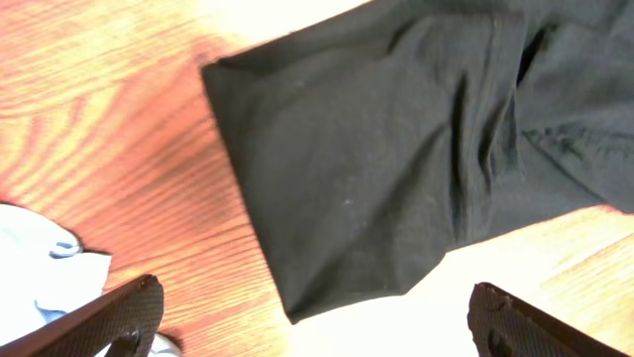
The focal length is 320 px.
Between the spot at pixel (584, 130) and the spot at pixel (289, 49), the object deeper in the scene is the spot at pixel (584, 130).
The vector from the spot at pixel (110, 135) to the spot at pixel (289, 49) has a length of 0.136 m.
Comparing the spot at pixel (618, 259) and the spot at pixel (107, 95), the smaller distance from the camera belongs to the spot at pixel (107, 95).
